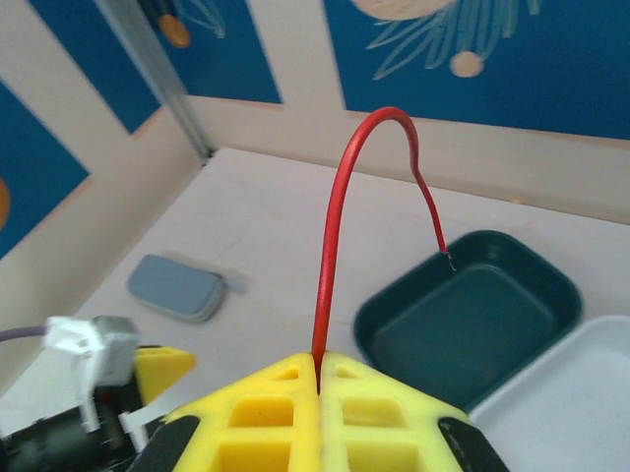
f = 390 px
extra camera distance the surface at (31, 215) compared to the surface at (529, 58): 20 cm
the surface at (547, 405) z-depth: 42 cm
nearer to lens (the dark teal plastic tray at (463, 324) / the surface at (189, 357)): the surface at (189, 357)
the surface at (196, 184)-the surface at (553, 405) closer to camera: the surface at (553, 405)
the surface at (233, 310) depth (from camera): 60 cm
